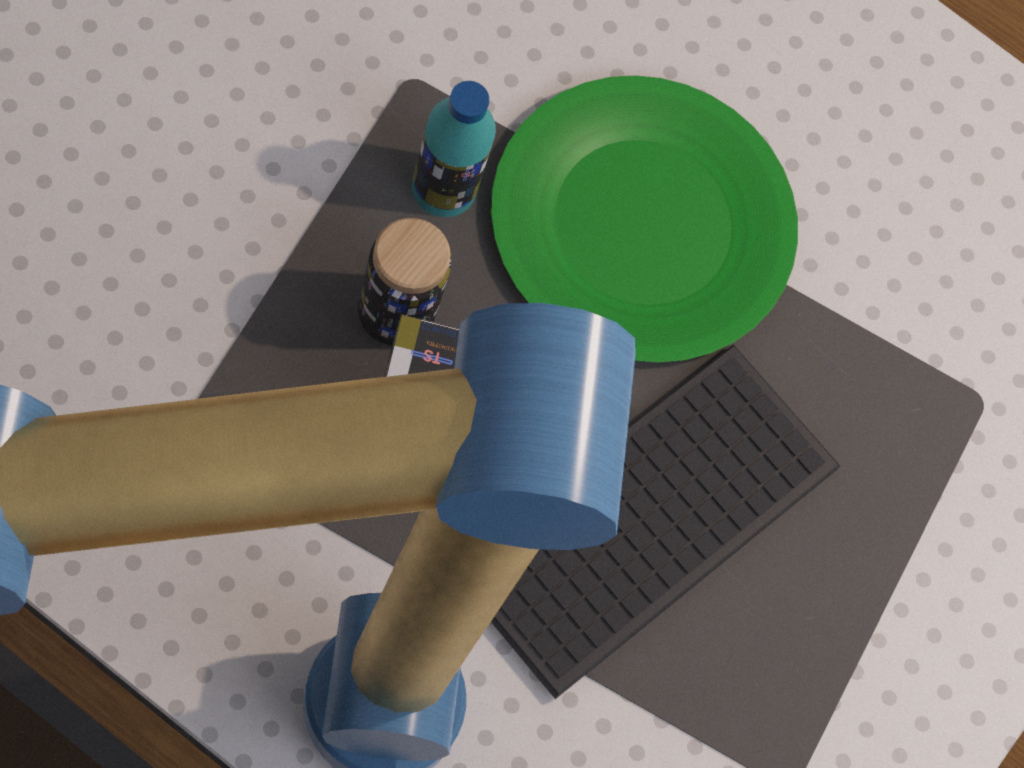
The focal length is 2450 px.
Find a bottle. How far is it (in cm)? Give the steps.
Pixel: (454, 151)
Endpoints: (423, 139), (487, 157)
Apparent size = √((487 - 423)² + (157 - 139)²) = 66 px
Actual size ≈ 5.1 cm
Depth = focal length · actual size / apparent size = 2450 · 5.1 / 66 = 189.3 cm
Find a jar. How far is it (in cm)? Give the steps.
Pixel: (403, 277)
Endpoints: (365, 272), (442, 291)
Apparent size = √((442 - 365)² + (291 - 272)²) = 79 px
Actual size ≈ 6.0 cm
Depth = focal length · actual size / apparent size = 2450 · 6.0 / 79 = 186.1 cm
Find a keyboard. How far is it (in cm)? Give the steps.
Pixel: (669, 520)
Endpoints: (503, 635), (785, 404)
Apparent size = √((785 - 503)² + (635 - 404)²) = 365 px
Actual size ≈ 30.1 cm
Depth = focal length · actual size / apparent size = 2450 · 30.1 / 365 = 202.0 cm
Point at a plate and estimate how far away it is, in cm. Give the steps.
Pixel: (647, 213)
Endpoints: (511, 139), (784, 287)
Apparent size = √((784 - 511)² + (287 - 139)²) = 311 px
Actual size ≈ 25.4 cm
Depth = focal length · actual size / apparent size = 2450 · 25.4 / 311 = 200.1 cm
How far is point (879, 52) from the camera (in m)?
2.100
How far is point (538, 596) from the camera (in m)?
1.868
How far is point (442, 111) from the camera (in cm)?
186.7
